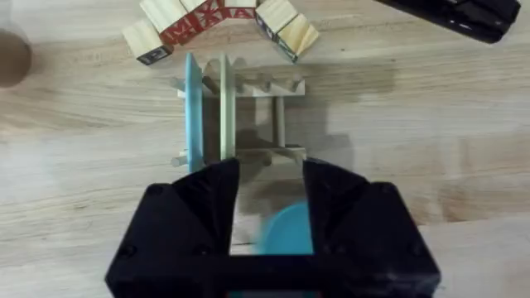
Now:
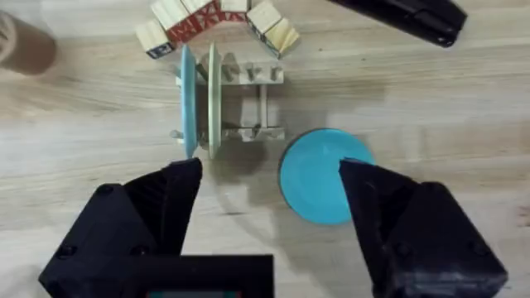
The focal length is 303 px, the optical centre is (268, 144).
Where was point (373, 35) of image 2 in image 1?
[404, 31]
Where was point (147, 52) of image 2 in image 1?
[138, 58]
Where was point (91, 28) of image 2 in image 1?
[71, 30]
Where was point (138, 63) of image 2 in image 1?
[128, 70]
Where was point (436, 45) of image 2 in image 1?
[479, 41]
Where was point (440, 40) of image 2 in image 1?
[485, 35]
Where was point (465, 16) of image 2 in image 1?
[519, 6]
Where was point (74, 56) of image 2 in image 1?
[52, 64]
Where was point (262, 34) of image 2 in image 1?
[275, 33]
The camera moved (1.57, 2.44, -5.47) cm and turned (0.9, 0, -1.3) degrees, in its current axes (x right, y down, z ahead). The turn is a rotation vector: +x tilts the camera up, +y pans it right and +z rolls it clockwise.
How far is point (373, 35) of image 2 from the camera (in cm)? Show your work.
Same point in image 1: (404, 31)
Lens distortion: small
Corrected for the turn = (404, 31) rotated by (-0.9, 0, 1.3) degrees = (406, 39)
Parallax in x = 406 − 373 = 33 px
Pixels from centre = 406 − 268 = 138 px
Depth = (focal length × move right − pixels from centre × move ahead) / parallax = (303 × 1.57 − 138 × (-5.47)) / 33 = (475.71 − (-754.86)) / 33 = 1230.57 / 33 = 37.3 cm
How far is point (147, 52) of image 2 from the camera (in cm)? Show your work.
Same point in image 1: (138, 58)
Lens distortion: small
Corrected for the turn = (138, 58) rotated by (-0.9, 0, 1.3) degrees = (140, 60)
Parallax in y = 60 − 52 = 8 px, too small to triangulate
Depth by eye ≈ 34.3 cm
